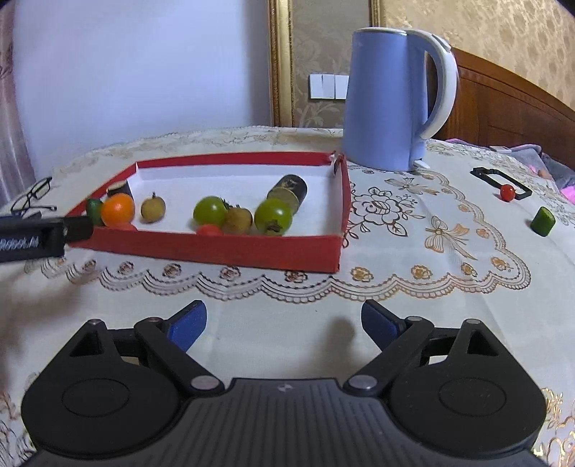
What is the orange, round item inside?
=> It is in the red-sided box, along with several green items.
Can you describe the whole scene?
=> A table covered with a pale, flower-patterned cloth holds several household items, with chairs and a bright background behind it. Some things are gathered together while a few small ones lie loose towards the right. Black gripper parts show along the bottom and left edges of the view.
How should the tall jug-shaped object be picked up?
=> Grip it by the handle on its side and keep it upright in case there is liquid inside.
Tell me how far into the scene the spot at pixel [83, 266] sits, measured from the camera. (Unit: cm)
=> 21.9
